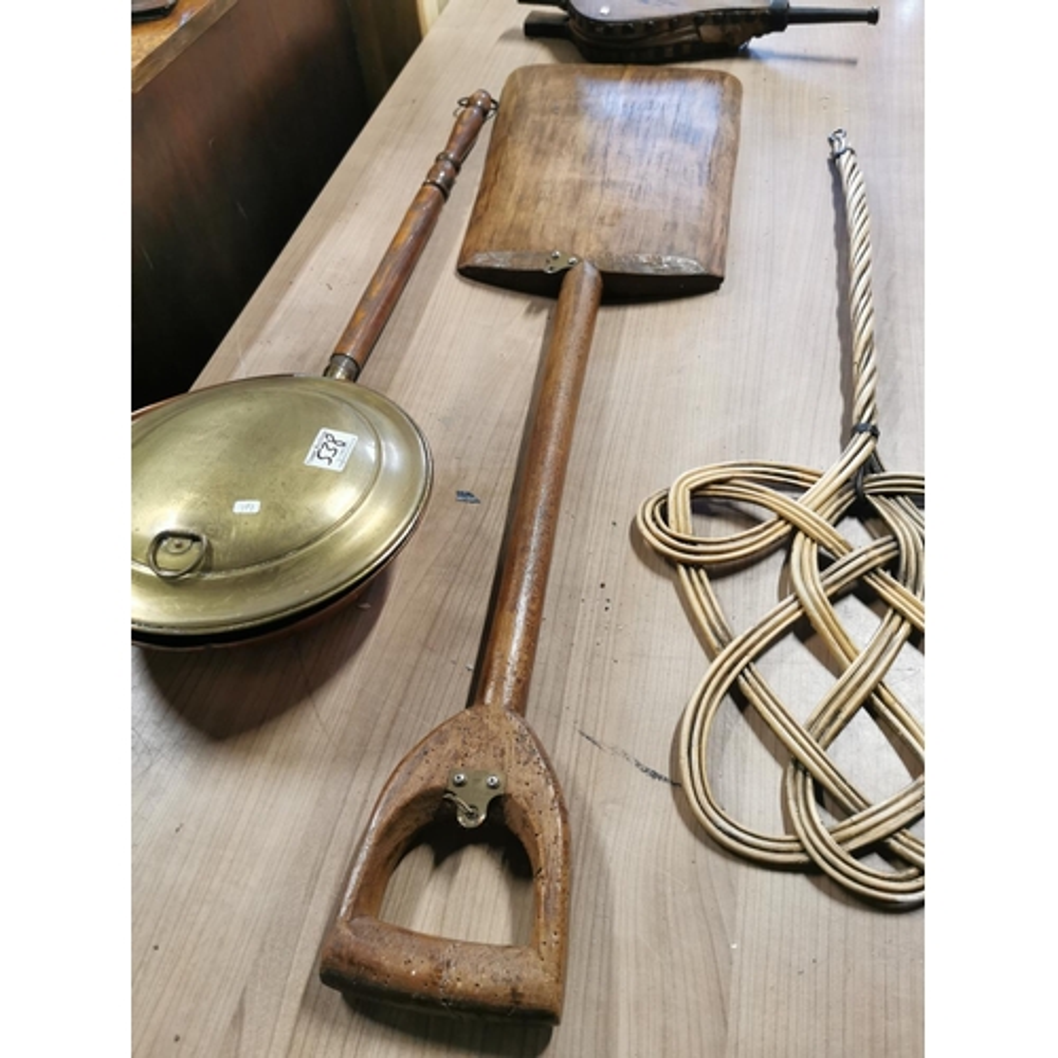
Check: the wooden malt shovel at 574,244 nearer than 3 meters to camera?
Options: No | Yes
Yes
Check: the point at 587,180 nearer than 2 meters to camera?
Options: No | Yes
Yes
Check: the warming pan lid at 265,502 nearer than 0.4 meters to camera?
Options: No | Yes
No
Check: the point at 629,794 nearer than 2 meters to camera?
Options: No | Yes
Yes
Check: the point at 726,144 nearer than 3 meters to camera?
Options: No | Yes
Yes
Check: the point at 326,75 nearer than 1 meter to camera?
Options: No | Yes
No
